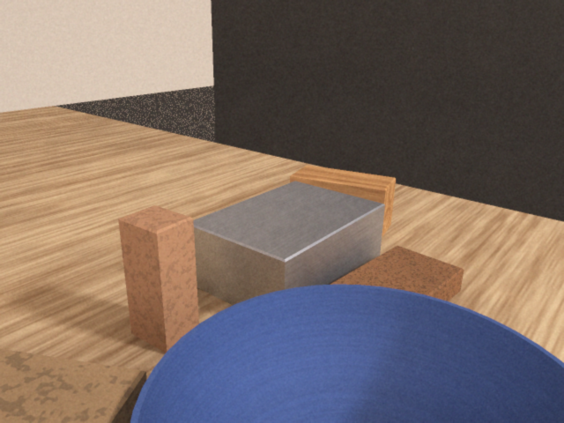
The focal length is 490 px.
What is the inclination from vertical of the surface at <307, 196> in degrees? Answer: 90°
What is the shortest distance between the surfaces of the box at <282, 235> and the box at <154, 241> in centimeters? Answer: 2.4 cm
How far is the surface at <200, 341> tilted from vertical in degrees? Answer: 7°
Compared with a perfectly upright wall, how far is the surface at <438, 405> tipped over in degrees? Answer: 29°
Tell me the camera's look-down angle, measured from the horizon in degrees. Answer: 22°
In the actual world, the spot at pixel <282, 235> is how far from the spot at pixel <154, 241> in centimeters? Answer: 6.3 cm
